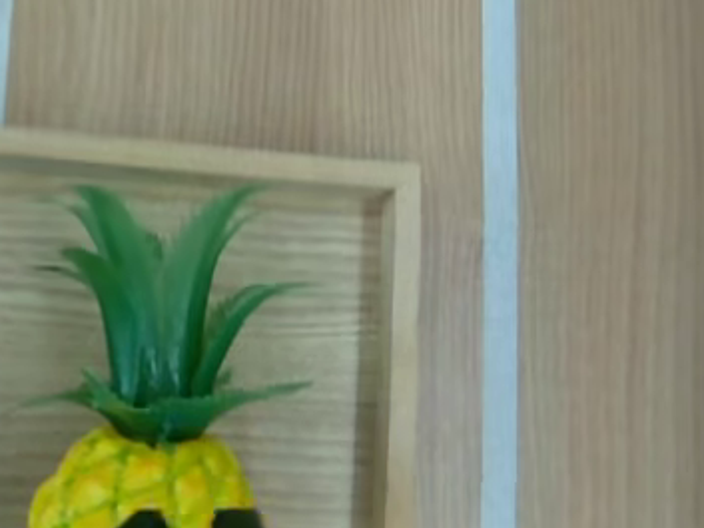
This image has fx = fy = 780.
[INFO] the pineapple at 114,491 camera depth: 16 centimetres.
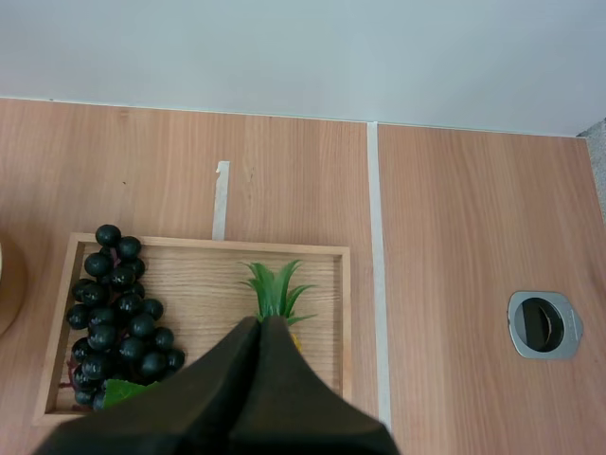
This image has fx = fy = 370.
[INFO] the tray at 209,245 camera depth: 34 centimetres.
